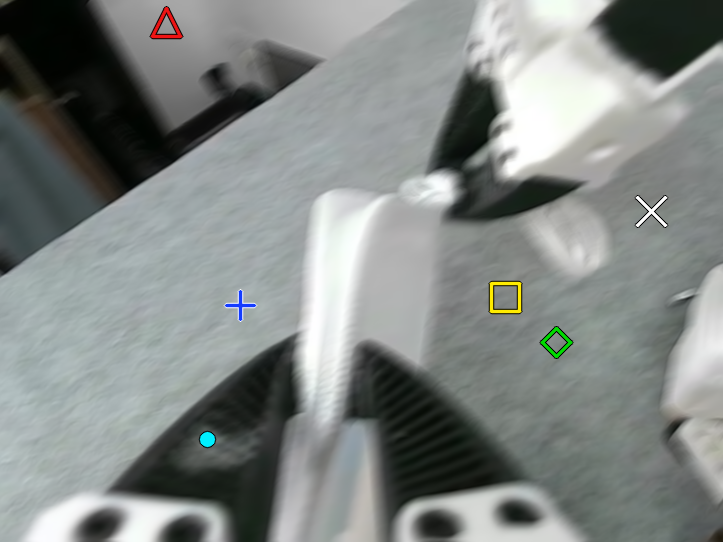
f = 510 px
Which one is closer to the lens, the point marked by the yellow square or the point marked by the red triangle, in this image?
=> The point marked by the yellow square
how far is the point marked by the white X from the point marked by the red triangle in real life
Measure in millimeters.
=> 1631 mm
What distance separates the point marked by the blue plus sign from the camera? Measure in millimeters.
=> 452 mm
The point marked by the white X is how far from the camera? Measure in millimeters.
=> 424 mm
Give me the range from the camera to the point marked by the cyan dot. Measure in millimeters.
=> 93 mm
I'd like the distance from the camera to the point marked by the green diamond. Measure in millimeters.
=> 364 mm
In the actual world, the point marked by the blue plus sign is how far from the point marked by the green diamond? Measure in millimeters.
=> 259 mm
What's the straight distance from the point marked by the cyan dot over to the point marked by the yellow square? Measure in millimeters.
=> 339 mm
